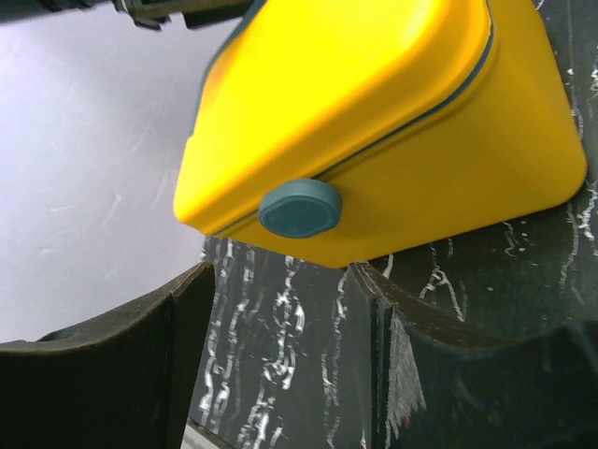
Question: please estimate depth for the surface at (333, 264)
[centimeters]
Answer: Approx. 30.6 cm

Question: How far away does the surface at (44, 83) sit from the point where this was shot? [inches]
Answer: Approx. 20.5 in

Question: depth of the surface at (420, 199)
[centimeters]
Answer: Approx. 19.6 cm

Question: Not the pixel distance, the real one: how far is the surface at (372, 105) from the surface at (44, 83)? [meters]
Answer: Approx. 0.573 m

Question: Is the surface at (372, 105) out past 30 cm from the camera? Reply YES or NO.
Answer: NO

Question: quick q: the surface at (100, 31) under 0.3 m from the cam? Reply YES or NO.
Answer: NO

